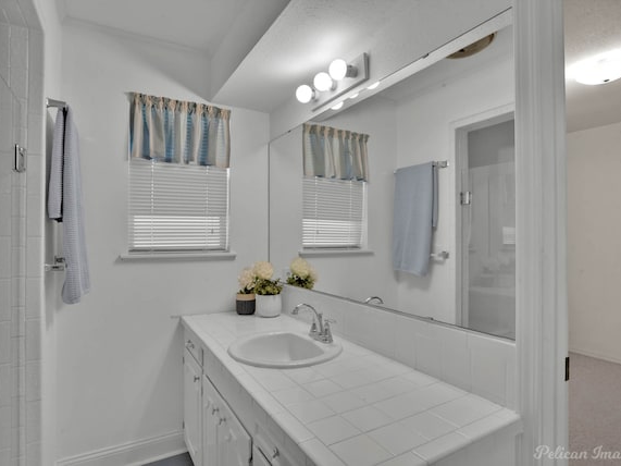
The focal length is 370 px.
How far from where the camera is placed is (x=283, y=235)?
249 cm

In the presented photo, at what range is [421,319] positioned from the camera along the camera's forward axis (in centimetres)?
146

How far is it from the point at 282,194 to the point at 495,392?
67.8 inches

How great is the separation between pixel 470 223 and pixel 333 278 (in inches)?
35.6

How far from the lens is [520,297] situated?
1106 mm

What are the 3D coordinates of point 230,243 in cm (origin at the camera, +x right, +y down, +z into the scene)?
(-55, 7, 251)

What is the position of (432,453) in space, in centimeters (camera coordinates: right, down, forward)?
(30, 54, 91)

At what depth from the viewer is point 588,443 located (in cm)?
236

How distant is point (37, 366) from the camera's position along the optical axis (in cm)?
150

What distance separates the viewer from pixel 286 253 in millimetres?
2469

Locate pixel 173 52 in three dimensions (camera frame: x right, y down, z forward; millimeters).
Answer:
(-882, -1159, 2352)

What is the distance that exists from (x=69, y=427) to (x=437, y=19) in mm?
2749

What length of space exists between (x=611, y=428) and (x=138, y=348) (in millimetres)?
3211

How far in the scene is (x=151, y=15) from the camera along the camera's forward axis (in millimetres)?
2063

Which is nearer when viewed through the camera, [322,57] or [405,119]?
[405,119]

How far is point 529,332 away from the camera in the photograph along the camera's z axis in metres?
1.08

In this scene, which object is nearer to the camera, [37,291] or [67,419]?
[37,291]

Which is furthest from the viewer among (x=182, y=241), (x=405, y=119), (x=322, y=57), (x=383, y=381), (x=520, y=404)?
(x=182, y=241)

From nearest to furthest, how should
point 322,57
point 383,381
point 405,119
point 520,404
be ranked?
point 520,404
point 383,381
point 405,119
point 322,57

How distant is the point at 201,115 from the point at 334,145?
3.15ft

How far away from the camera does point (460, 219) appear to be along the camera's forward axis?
136 cm

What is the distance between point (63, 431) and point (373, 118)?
2.41m

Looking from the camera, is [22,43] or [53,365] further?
[53,365]
